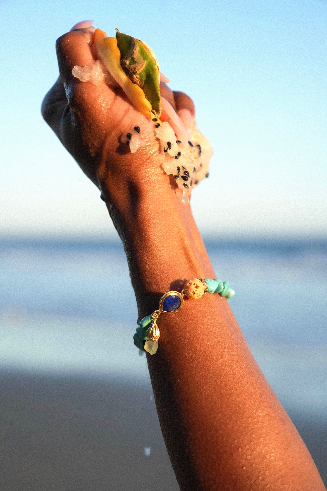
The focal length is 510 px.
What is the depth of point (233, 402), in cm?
26.8
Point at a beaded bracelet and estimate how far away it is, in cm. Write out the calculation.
Location: (175, 305)
Opposite edges: (134, 340), (216, 279)
Size in the image = sqrt((216 - 134)^2 + (340 - 279)^2) = 102 px
Real size ≈ 6.1 cm
Distance from the camera = focal length * real size / size in the image = 510 * 6.1 / 102 = 30.5 cm
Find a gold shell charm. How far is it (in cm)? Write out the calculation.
Location: (152, 339)
Opposite edges: (150, 354), (154, 322)
Size in the image = sqrt((154 - 150)^2 + (354 - 322)^2) = 32 px
Real size ≈ 1.9 cm
Distance from the camera = focal length * real size / size in the image = 510 * 1.9 / 32 = 30.3 cm
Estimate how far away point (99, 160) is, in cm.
35.4
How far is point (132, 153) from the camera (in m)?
0.346
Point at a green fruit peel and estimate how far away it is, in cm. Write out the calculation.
Location: (141, 68)
Opposite edges: (116, 29), (160, 115)
Size in the image = sqrt((160 - 116)^2 + (115 - 29)^2) = 97 px
Real size ≈ 6.5 cm
Distance from the camera = focal length * real size / size in the image = 510 * 6.5 / 97 = 34.2 cm
